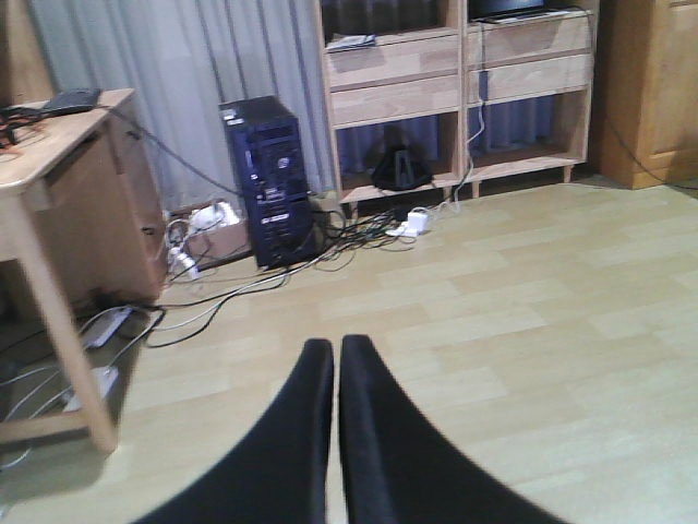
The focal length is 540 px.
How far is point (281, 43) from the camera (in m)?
2.54
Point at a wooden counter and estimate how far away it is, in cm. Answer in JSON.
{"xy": [65, 131], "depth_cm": 152.2}
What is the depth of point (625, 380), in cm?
140.6
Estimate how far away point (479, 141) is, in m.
2.85
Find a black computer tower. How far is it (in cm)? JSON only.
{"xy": [267, 180], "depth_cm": 204.3}
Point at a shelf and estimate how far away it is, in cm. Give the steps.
Location: (393, 98)
Endpoints: (327, 103), (590, 92)
Span in the image = √((590 - 327)² + (103 - 92)²) = 263 px
Physical span ≈ 119.6 cm
Distance from the camera = focal length × physical span / span in the image = 540 × 119.6 / 263 = 245.6 cm
